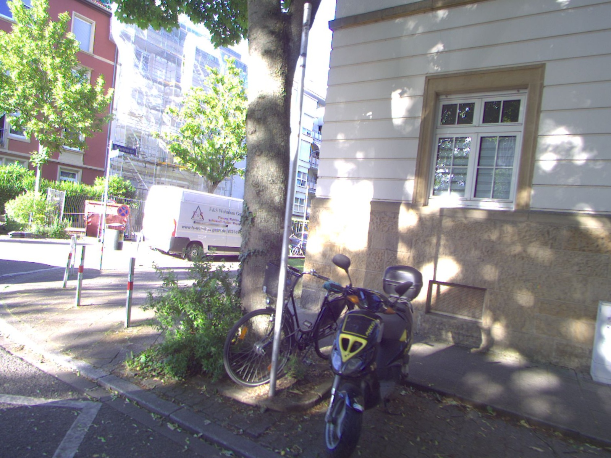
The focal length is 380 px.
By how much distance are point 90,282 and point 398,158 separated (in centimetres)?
636

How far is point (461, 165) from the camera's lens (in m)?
6.11

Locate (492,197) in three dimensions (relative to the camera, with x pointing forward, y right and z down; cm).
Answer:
(580, 280, -46)

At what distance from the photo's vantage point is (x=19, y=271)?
26.5 feet

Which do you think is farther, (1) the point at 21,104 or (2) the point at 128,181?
(2) the point at 128,181

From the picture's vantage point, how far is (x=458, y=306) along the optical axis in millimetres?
5889

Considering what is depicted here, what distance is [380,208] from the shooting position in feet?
20.8

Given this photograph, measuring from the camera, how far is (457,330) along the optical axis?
5645 mm

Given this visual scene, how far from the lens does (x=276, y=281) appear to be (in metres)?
3.78

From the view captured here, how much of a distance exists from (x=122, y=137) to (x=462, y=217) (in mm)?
27776

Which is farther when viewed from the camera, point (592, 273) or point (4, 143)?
point (4, 143)

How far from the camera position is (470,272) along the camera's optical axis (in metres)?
5.63

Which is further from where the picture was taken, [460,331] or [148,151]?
[148,151]

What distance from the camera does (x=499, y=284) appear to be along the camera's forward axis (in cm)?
545

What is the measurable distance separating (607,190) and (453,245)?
1.94 meters

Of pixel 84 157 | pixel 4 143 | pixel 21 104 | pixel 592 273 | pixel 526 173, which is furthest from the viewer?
pixel 84 157

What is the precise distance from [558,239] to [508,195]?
939mm

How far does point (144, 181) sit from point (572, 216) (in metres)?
29.1

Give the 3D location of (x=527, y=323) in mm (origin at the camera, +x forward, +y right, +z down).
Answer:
(5272, 3030, 1256)

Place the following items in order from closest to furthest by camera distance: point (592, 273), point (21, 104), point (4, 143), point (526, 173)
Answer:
point (592, 273), point (526, 173), point (21, 104), point (4, 143)

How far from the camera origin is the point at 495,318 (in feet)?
17.9

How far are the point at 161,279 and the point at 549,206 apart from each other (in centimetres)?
741

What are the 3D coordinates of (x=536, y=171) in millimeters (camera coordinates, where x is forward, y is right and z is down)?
(5366, 3178, -763)
